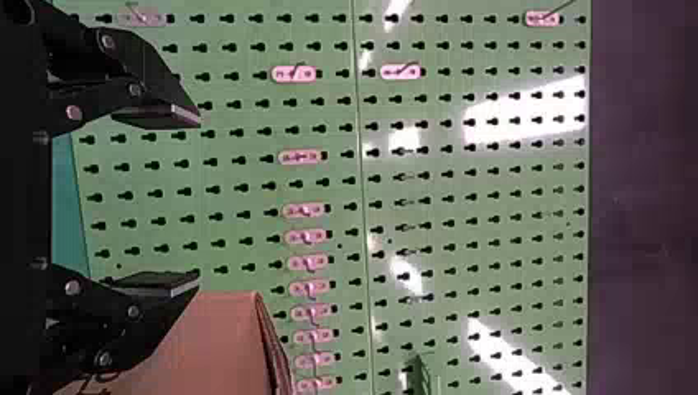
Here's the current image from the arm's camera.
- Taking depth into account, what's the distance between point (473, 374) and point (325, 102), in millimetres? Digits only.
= 631
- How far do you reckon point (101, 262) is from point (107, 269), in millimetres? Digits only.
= 16
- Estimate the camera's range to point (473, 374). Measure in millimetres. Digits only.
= 743
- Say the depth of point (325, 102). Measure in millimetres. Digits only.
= 641
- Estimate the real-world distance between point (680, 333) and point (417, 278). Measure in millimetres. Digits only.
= 691
